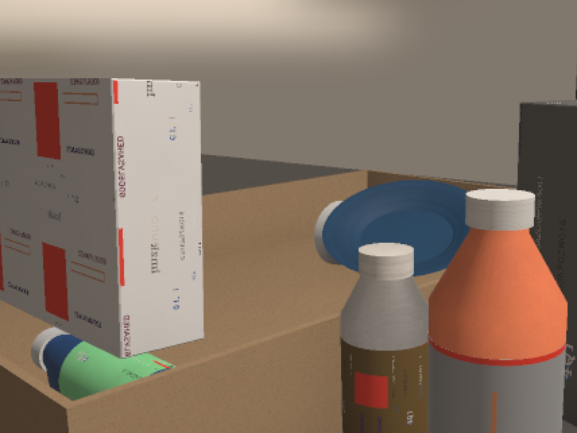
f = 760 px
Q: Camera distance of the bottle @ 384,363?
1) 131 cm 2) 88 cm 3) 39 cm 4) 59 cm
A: 3)
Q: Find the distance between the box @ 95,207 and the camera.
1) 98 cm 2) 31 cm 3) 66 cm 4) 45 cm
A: 4)
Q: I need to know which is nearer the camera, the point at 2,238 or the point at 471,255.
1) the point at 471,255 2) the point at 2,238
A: 1)
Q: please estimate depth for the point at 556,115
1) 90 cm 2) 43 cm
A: 2)
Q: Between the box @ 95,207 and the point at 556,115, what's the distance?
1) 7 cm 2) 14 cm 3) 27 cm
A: 3)
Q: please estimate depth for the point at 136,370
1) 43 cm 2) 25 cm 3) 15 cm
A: 1)
